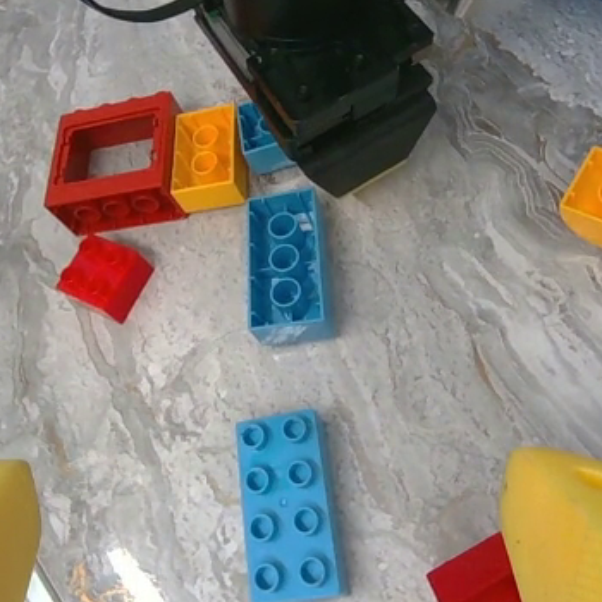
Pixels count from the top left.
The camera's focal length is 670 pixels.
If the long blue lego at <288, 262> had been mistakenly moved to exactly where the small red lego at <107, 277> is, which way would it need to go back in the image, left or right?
right
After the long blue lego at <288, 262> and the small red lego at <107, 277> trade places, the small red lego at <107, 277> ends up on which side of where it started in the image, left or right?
right
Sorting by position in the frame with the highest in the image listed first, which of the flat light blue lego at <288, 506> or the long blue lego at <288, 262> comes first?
the long blue lego
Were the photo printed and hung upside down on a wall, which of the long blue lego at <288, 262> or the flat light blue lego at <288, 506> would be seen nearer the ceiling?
the flat light blue lego
